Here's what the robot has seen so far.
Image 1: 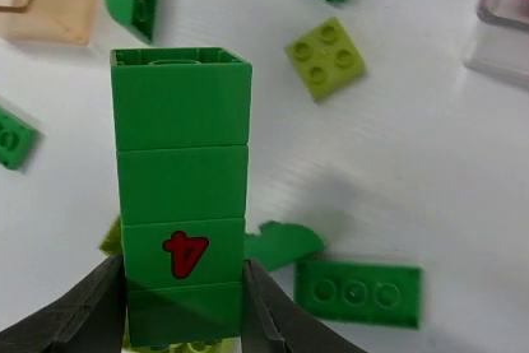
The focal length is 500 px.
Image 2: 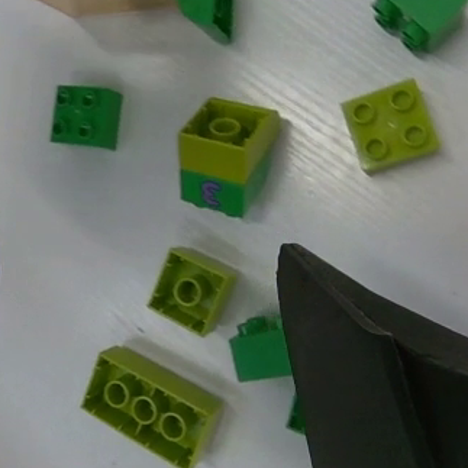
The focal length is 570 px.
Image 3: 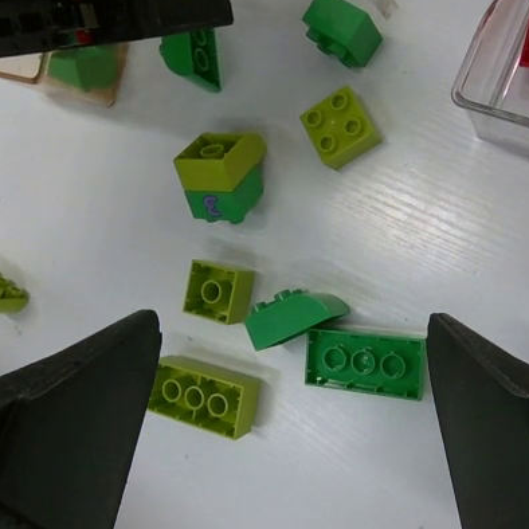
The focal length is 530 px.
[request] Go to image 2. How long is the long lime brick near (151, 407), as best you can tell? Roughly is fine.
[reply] About 0.07 meters.
